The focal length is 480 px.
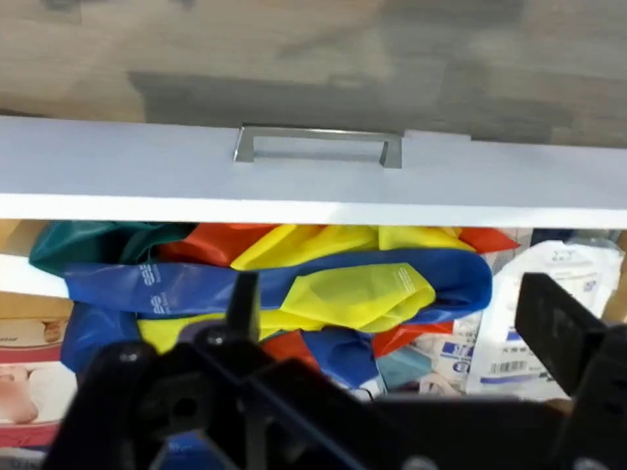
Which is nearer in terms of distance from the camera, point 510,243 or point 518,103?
point 510,243

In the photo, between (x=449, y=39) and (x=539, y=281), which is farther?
(x=449, y=39)

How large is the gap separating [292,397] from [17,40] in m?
1.208

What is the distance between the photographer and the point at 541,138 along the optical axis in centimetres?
135.4

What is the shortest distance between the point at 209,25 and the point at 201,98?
0.535 feet

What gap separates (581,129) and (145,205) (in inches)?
54.13

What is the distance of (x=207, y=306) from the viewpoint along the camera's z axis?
0.414 meters

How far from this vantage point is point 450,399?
97mm

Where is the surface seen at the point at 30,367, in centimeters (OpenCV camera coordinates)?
(-26.7, 12.6, 44.3)

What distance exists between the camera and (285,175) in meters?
0.387

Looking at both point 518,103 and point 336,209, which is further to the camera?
point 518,103

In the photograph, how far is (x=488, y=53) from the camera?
121.5 centimetres

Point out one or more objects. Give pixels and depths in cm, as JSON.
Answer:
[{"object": "drawer", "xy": [104, 160], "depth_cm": 37.0}, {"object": "floor", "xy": [268, 59], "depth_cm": 112.9}]

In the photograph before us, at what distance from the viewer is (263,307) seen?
425mm

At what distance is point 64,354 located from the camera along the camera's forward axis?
0.442 m

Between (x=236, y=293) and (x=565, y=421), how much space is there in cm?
8.8

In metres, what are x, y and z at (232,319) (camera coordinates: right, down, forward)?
(-0.021, 0.022, 0.125)

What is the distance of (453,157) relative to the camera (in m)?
0.477
